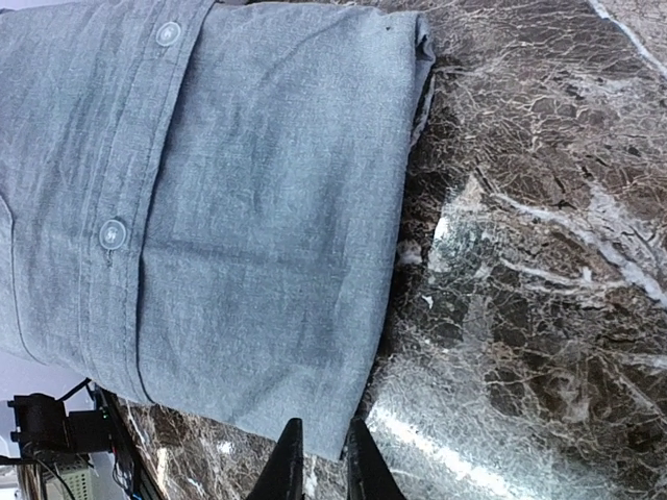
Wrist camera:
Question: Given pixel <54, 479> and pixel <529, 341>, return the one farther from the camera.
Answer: Pixel <54, 479>.

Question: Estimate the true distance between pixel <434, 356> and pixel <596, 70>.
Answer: Around 0.132 metres.

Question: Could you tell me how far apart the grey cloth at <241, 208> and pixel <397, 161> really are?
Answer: Around 0.062 metres.

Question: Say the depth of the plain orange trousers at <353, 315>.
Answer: No plain orange trousers in this image.

